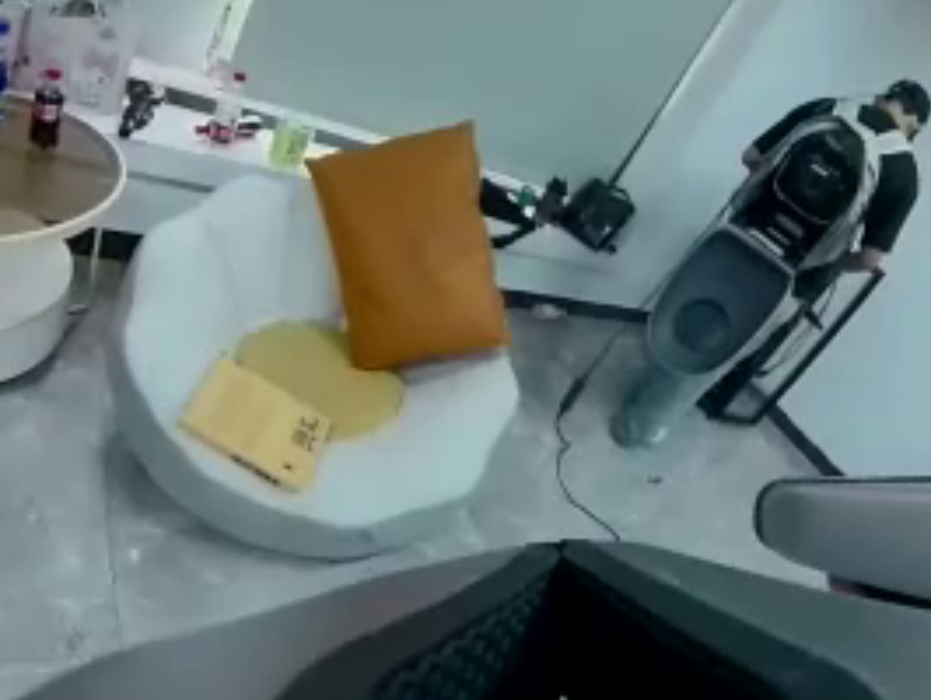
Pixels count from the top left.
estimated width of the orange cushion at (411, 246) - 34.2 centimetres
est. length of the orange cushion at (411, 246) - 50.6 centimetres
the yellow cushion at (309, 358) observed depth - 111.9 centimetres
